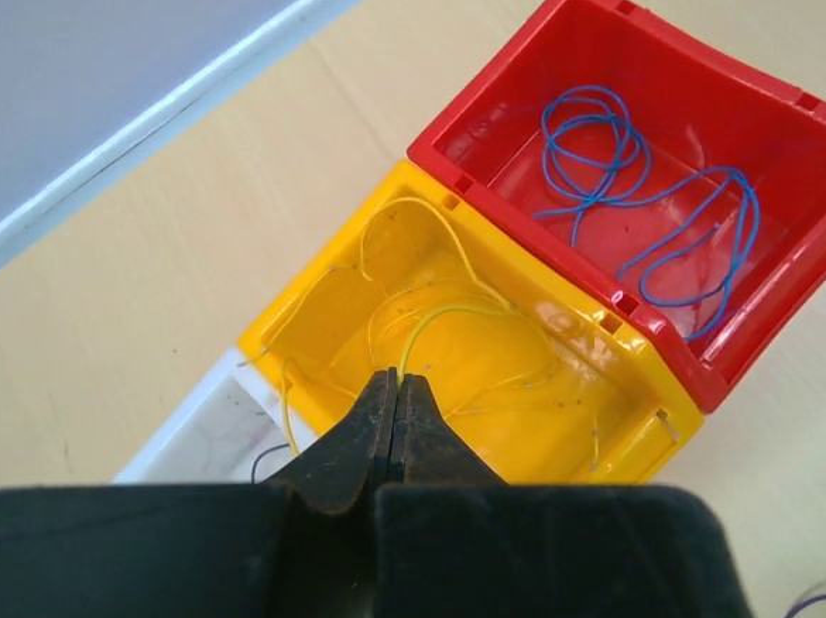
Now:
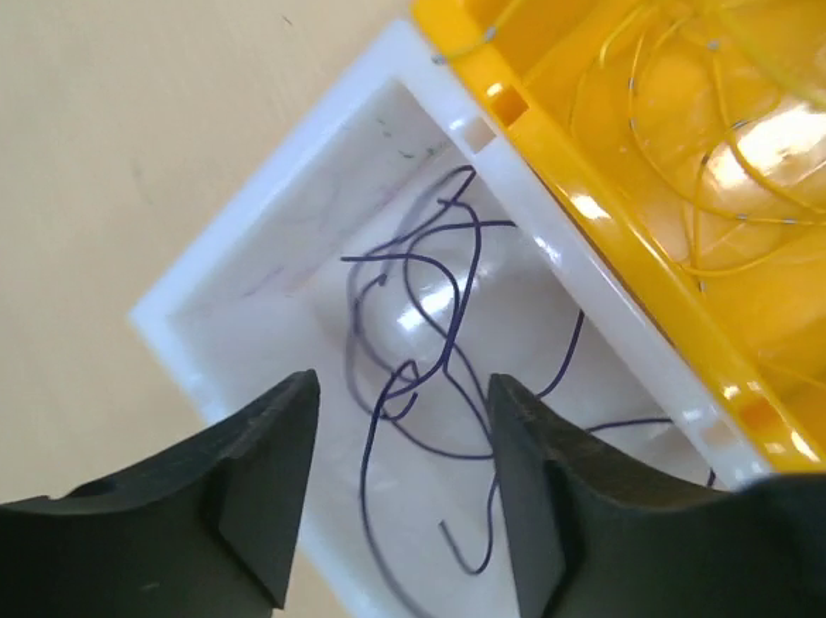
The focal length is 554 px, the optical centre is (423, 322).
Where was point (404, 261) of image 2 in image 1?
hidden
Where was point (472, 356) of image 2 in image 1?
hidden
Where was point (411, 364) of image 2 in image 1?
hidden
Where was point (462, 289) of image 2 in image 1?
hidden
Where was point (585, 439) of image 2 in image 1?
on the gripper
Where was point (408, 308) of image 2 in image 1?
hidden
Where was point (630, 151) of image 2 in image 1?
hidden
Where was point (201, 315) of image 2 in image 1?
hidden
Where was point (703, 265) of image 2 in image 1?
hidden
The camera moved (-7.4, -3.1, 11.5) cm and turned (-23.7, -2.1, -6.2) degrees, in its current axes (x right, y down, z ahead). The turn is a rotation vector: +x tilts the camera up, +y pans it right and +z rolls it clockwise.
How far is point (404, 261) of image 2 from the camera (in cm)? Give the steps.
Match in image 1: hidden, so can't triangulate
Depth by eye ≈ 22.6 cm
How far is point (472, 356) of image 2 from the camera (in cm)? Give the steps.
Match in image 1: hidden, so can't triangulate
Depth by eye ≈ 22.3 cm
